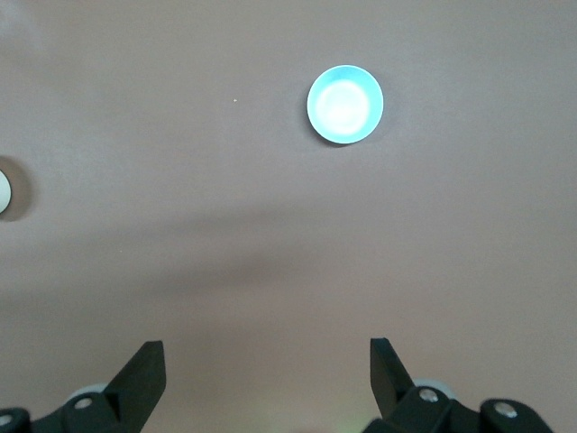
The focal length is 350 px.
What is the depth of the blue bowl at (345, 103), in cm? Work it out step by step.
Physical size ≈ 12.3 cm
Edges: (317, 131), (372, 77)
Size in the image = sqrt((372 - 317)^2 + (131 - 77)^2) = 77 px
Depth = focal length * physical size / size in the image = 350 * 12.3 / 77 = 55.9 cm
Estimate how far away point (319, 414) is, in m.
0.700
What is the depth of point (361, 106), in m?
0.584
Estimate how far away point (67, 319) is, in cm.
68.4
